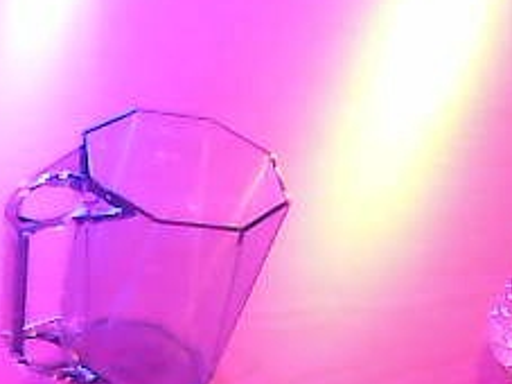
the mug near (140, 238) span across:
10 cm
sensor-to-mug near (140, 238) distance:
36 cm
